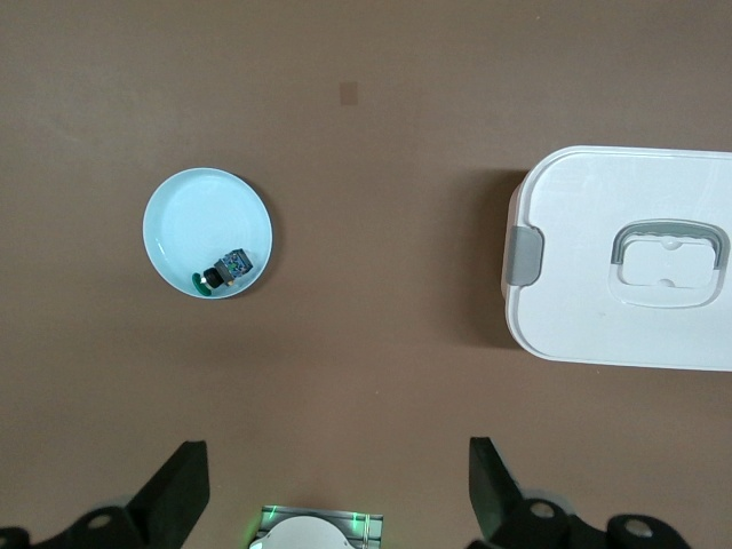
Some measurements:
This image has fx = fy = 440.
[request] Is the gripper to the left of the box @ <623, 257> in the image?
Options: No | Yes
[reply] Yes
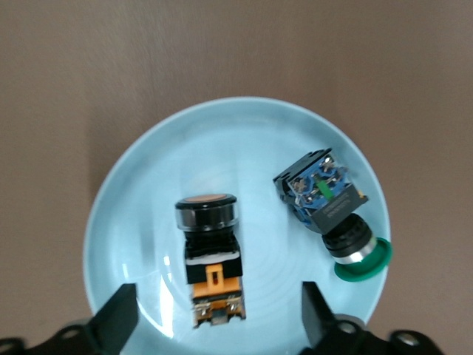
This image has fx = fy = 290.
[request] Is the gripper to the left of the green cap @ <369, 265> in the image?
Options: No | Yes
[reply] Yes
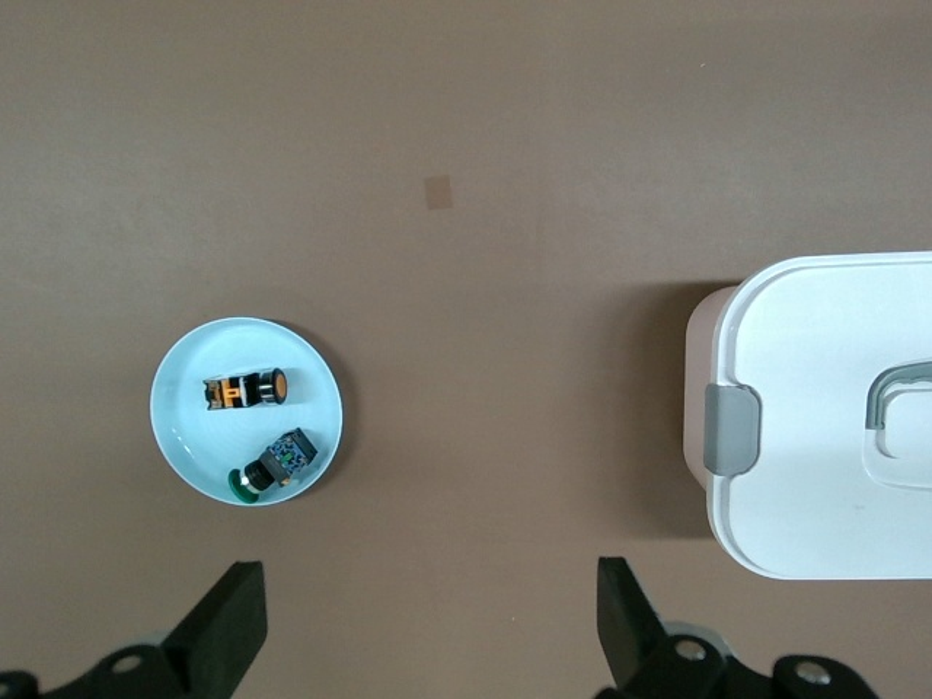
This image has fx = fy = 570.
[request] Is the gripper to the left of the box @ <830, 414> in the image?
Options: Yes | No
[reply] Yes
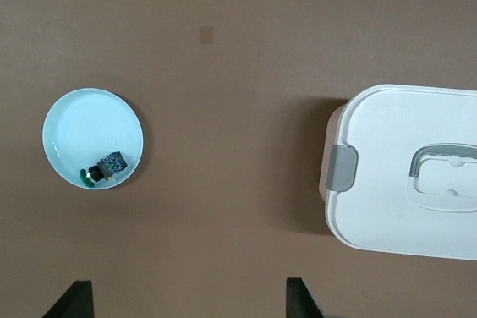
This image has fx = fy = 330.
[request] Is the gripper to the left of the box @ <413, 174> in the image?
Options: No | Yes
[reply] Yes
